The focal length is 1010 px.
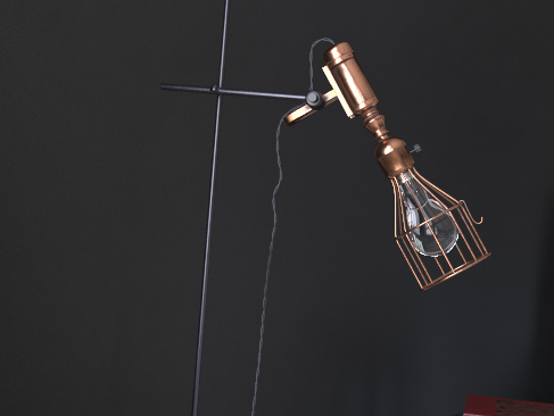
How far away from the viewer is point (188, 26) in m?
2.83

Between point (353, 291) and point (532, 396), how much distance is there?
726 millimetres

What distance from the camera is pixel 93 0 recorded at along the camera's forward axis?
9.03 feet

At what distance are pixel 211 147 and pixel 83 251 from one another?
1.49 feet

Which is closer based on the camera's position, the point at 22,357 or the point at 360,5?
the point at 22,357

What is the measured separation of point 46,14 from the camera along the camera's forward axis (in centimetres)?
272

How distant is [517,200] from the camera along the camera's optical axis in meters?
3.14

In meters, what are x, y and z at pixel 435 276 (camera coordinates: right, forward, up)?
(0.49, 3.07, -0.21)

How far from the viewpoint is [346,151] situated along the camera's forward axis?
297 centimetres

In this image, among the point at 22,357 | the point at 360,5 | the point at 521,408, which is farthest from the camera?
the point at 360,5

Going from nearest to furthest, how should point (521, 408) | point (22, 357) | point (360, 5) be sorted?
1. point (521, 408)
2. point (22, 357)
3. point (360, 5)

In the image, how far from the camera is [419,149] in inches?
86.4

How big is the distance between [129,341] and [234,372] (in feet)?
1.04

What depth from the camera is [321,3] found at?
115 inches

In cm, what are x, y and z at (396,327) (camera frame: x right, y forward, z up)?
(36, 304, -37)

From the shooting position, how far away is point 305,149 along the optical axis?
116 inches

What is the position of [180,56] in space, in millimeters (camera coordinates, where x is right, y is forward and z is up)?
(-262, 2823, 412)

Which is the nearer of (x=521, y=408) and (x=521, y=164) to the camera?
(x=521, y=408)

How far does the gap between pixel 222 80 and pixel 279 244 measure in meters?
0.76

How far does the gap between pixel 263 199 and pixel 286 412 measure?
0.63 meters

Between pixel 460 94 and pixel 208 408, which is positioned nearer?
pixel 208 408

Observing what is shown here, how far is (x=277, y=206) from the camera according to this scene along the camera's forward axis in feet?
9.57

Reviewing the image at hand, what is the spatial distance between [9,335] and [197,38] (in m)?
0.95
